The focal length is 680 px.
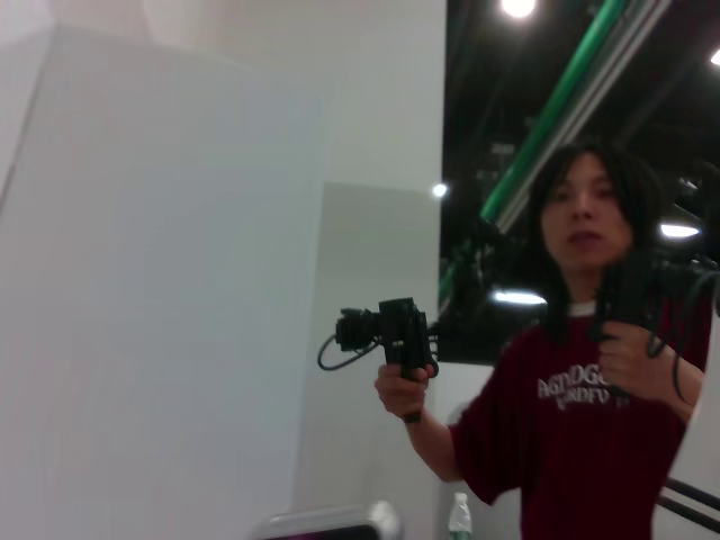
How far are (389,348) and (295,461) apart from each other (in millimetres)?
322

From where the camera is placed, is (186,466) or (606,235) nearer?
(186,466)

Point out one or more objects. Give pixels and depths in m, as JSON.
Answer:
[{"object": "person", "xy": [585, 384], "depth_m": 1.043}]

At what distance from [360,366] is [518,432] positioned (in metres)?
0.722

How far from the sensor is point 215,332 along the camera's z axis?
826mm

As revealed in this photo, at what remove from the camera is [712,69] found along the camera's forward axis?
3954mm

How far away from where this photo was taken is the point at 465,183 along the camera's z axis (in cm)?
551.3

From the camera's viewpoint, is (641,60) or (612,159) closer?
(612,159)

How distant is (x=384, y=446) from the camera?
1.756 meters

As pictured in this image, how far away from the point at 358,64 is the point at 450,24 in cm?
202.1

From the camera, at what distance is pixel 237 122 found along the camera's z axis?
3.030 ft

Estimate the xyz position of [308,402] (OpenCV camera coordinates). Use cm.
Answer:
(-11.3, 33.5, 177.1)

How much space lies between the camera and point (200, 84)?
3.052 feet

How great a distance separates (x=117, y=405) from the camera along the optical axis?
2.550 feet

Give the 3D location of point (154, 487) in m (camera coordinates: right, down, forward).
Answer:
(-0.218, 0.237, 0.760)

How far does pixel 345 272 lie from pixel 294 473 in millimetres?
1125

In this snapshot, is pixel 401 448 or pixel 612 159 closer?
pixel 612 159

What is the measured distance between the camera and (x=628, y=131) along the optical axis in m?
4.327
